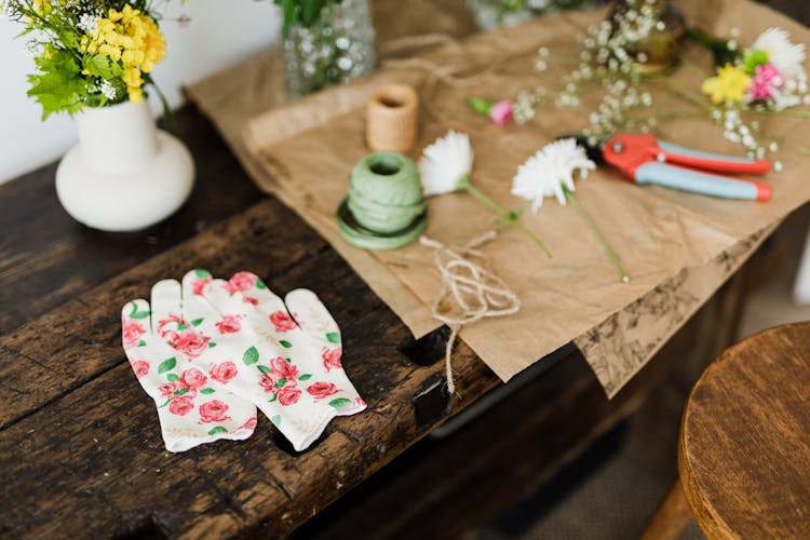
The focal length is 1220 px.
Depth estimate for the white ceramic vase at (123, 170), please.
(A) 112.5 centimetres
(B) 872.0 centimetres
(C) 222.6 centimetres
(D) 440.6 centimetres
(A) 112.5 centimetres
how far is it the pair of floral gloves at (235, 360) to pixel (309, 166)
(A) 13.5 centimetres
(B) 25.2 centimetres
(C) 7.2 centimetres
(B) 25.2 centimetres
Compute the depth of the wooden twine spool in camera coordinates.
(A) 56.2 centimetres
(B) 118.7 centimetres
(B) 118.7 centimetres
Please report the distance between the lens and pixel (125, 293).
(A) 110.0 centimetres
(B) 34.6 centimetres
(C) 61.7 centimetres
(A) 110.0 centimetres
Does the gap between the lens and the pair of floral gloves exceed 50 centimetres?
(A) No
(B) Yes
(B) Yes
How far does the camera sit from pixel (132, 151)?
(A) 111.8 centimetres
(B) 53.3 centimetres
(A) 111.8 centimetres
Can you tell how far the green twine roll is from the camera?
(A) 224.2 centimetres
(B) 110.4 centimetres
(B) 110.4 centimetres
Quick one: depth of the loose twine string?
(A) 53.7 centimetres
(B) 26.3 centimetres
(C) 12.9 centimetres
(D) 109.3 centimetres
(D) 109.3 centimetres
